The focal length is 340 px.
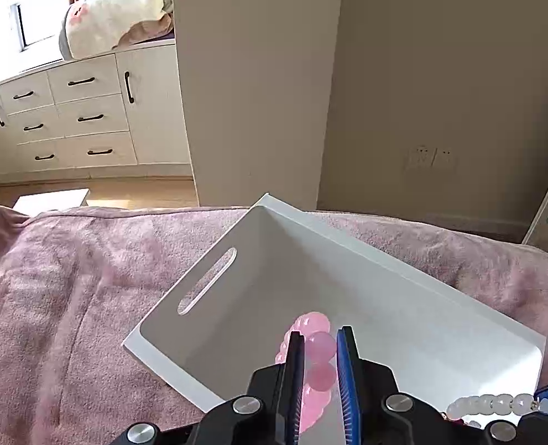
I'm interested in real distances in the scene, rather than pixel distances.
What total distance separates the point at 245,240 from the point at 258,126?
0.619m

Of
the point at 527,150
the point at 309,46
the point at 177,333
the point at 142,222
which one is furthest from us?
the point at 527,150

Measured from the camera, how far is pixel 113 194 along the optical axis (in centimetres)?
138.9

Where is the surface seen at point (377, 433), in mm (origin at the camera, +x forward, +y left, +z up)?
(67, -24, -50)

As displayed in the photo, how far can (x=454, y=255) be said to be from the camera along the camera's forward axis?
15.16 inches

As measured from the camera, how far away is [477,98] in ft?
2.730

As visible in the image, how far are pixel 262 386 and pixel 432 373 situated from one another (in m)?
0.275

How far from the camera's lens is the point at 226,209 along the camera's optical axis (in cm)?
45.2

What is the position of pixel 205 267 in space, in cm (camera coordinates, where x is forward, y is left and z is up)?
(28.1, 5.8, -3.7)

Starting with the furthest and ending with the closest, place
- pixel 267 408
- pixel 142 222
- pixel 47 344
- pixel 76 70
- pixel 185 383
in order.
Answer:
pixel 76 70
pixel 142 222
pixel 47 344
pixel 185 383
pixel 267 408

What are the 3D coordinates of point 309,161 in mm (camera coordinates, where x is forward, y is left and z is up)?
(939, -97, 171)

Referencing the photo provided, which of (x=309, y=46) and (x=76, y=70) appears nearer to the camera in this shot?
(x=309, y=46)

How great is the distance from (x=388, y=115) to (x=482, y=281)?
0.688m

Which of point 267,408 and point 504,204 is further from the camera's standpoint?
point 504,204

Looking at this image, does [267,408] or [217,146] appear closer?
[267,408]

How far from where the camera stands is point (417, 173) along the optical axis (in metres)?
1.059

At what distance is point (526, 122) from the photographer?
844 millimetres

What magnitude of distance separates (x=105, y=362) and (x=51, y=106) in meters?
1.354

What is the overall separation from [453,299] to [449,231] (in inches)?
8.50

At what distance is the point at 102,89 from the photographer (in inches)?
44.80

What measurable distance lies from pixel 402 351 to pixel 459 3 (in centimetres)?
85.2

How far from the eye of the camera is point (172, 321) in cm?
26.6

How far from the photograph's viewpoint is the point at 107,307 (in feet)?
1.146
